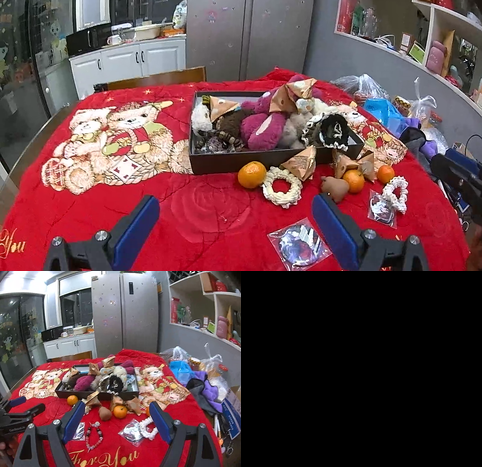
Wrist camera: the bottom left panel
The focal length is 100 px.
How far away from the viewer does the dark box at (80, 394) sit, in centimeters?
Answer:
Approximately 31.0 centimeters.
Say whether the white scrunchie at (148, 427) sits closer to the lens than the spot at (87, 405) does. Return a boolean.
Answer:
true
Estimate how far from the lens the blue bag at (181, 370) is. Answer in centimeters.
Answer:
About 36.8 centimeters from the camera.
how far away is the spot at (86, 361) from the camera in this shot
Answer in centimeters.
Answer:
Around 59.2 centimeters.
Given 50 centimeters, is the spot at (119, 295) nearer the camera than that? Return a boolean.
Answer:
false
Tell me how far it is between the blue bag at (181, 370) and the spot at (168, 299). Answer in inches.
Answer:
That's roughly 40.9 inches.
